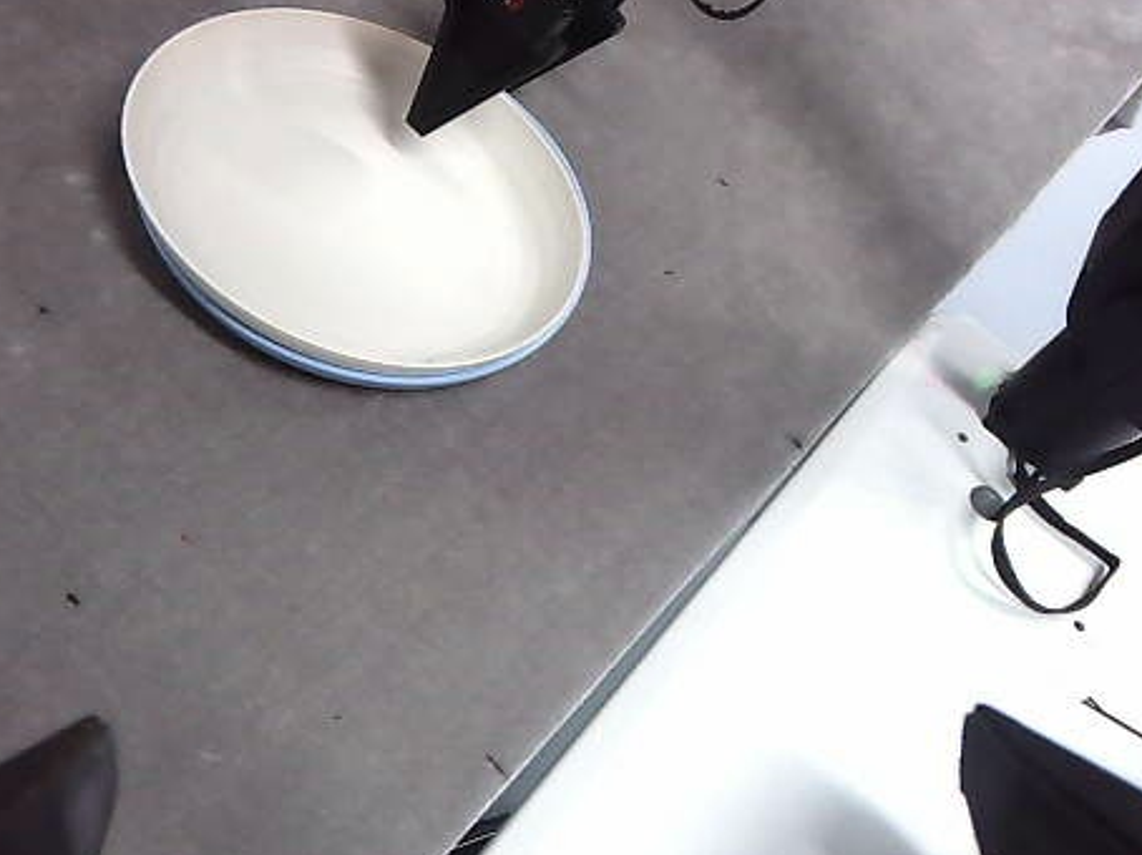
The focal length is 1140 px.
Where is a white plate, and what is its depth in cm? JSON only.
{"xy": [391, 252], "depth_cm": 50.9}
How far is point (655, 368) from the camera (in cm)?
53.9
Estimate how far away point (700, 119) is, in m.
0.642
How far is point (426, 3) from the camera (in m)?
0.615
